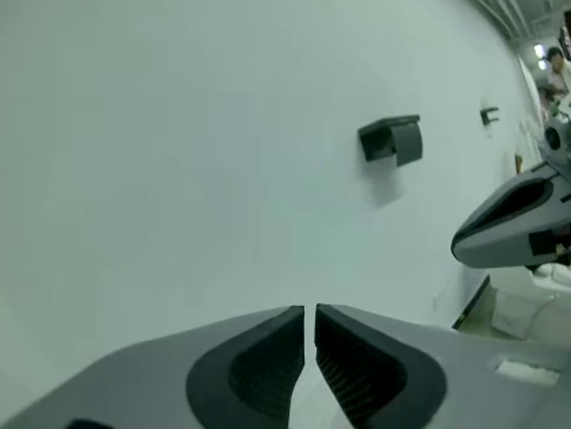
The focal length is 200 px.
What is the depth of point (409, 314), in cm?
68.3
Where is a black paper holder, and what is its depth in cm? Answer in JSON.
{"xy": [391, 140], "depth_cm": 49.1}
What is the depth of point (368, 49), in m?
0.585
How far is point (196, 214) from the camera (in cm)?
38.1
